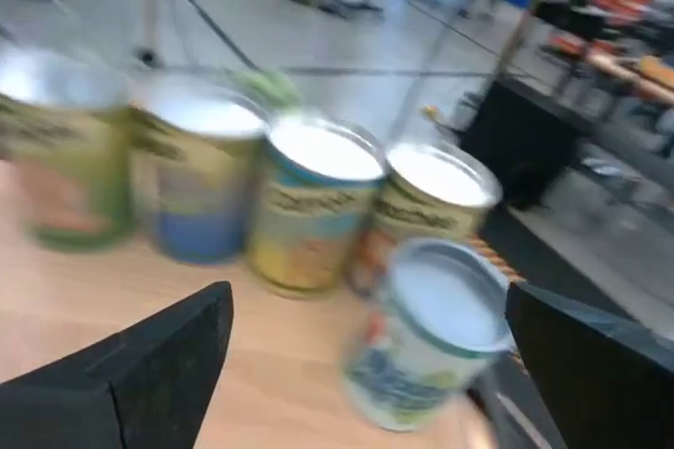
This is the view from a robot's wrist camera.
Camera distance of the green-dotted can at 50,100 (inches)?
About 7.2 inches

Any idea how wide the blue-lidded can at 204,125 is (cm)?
About 6.6 centimeters

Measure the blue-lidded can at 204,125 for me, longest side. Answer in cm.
About 10.8 centimeters

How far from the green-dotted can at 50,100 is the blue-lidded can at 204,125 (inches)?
About 2.6 inches

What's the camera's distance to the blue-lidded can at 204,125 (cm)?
About 20.5 centimeters

